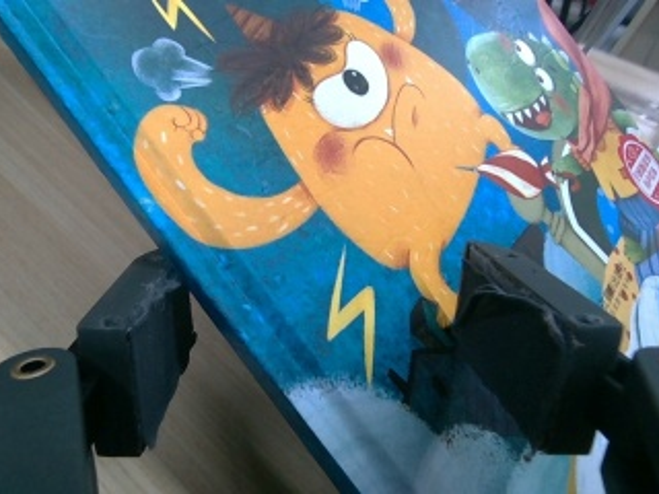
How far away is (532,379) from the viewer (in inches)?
2.86

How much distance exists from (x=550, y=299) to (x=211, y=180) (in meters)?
0.060

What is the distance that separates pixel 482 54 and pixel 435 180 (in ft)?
0.246

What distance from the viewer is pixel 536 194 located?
0.144 m

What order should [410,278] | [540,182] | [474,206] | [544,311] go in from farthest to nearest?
1. [540,182]
2. [474,206]
3. [410,278]
4. [544,311]

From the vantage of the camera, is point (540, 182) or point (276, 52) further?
point (540, 182)

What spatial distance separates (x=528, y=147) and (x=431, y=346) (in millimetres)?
94

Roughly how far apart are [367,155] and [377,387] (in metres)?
0.051

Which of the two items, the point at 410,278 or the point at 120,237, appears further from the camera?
the point at 120,237

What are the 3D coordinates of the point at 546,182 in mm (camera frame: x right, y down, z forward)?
(70, -21, 153)

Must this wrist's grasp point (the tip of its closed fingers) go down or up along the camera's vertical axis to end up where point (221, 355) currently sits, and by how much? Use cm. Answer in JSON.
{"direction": "down", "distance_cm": 2.6}

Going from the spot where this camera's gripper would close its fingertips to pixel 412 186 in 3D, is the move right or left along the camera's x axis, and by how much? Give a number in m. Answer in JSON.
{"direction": "right", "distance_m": 0.021}

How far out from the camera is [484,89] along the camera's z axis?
0.496ft

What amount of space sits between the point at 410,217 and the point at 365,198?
1.2 centimetres

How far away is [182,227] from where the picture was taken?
76mm

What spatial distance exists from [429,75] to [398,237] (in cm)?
6.0

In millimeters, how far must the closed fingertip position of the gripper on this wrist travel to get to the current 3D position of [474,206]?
42

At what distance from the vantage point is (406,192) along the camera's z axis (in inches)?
4.15

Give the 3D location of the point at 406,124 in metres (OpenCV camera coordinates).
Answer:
(0.019, -0.031, 0.116)

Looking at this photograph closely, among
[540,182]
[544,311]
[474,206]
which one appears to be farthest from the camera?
[540,182]

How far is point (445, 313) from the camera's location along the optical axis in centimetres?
9.6

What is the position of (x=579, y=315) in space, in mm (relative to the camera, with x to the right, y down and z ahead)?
(35, 10, 67)

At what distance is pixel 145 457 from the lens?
105 mm

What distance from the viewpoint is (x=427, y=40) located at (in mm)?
140

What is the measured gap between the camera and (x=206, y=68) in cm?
9.0

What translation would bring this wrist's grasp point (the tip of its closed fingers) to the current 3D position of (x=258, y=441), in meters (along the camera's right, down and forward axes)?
(-0.017, 0.045, 0.003)

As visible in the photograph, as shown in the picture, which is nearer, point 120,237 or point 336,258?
point 336,258
